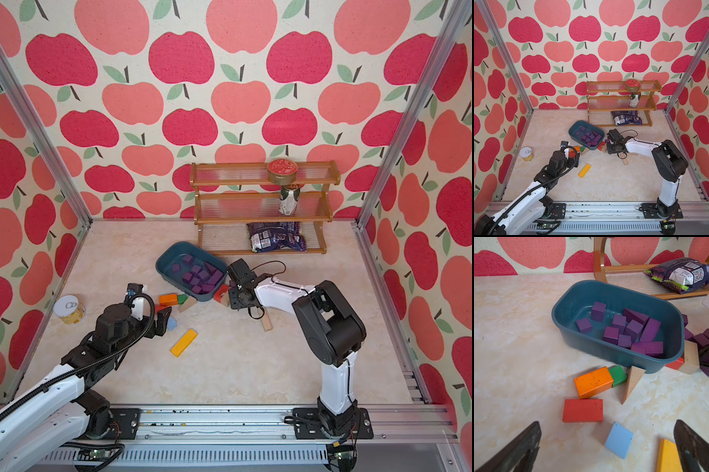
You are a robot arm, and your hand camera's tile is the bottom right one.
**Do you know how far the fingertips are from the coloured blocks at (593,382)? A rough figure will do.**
5in, roughly.

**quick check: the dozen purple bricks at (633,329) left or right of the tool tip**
Right!

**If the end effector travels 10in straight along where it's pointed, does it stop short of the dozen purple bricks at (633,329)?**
no

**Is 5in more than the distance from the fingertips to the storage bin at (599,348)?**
no

